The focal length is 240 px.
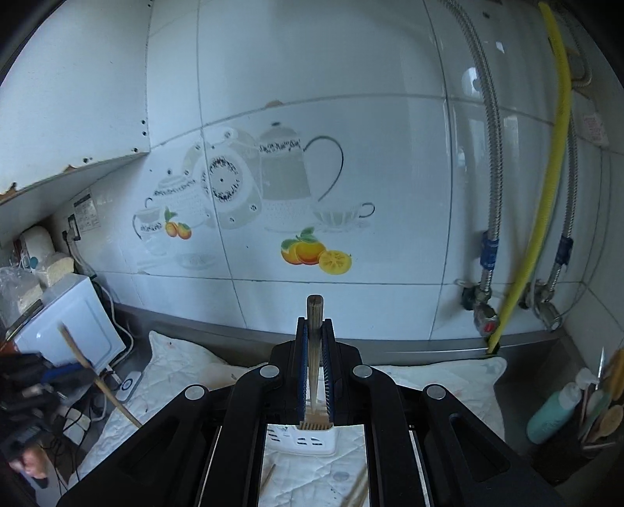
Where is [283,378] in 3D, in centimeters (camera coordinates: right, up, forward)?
(-1.0, -4.1, 8.0)

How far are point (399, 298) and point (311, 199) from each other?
191 millimetres

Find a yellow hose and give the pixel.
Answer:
(554, 176)

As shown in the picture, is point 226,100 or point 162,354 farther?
point 162,354

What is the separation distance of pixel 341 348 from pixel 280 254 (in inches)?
10.28

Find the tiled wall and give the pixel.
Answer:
(351, 78)

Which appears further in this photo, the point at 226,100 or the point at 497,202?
the point at 226,100

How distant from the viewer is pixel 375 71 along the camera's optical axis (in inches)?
8.21

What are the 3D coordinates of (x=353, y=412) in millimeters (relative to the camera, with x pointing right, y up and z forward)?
(14, -48, 67)

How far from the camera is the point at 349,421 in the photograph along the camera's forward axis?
0.07m

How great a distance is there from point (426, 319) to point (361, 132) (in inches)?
11.35

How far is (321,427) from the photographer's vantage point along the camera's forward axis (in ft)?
0.83

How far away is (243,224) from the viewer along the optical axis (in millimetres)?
343

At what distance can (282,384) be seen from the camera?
7.9 cm

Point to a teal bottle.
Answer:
(552, 413)

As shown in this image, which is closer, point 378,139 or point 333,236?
point 378,139

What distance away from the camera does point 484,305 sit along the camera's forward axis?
256 mm

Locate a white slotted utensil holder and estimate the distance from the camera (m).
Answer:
(304, 441), 0.271 m

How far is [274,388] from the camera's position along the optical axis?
0.08 m

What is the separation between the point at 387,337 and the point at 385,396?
0.33 m

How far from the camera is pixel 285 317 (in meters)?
0.41
